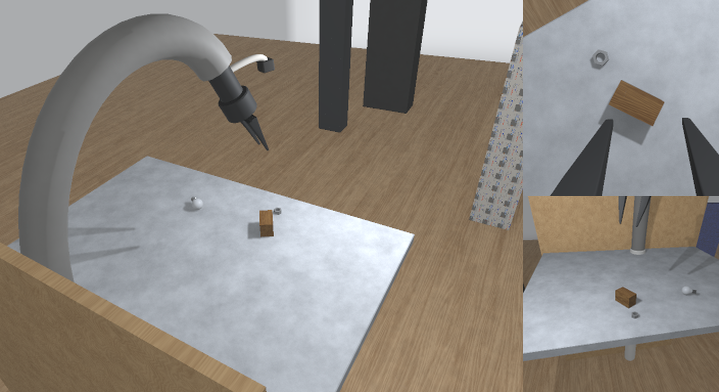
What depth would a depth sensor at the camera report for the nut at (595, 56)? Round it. 40 centimetres
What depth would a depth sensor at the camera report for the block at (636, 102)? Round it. 37 centimetres
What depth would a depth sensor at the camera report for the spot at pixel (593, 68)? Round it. 41 centimetres
